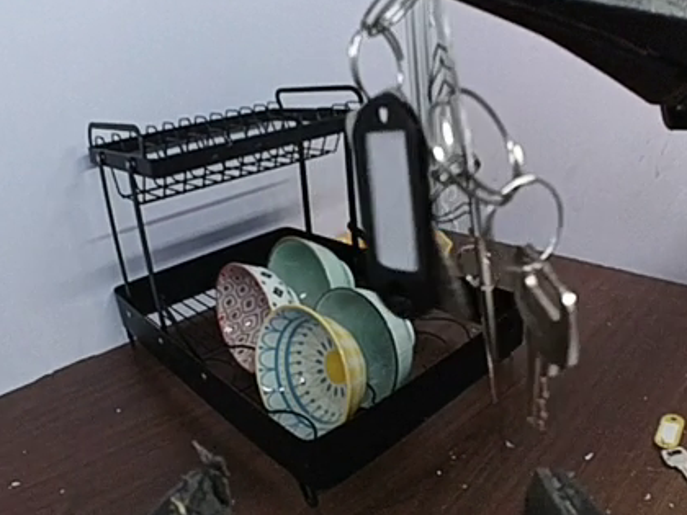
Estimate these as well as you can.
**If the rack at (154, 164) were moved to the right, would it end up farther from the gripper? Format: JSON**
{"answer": false}

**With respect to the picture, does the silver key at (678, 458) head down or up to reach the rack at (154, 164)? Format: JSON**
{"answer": "up"}

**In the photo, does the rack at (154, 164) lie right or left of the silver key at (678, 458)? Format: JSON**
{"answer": "left"}

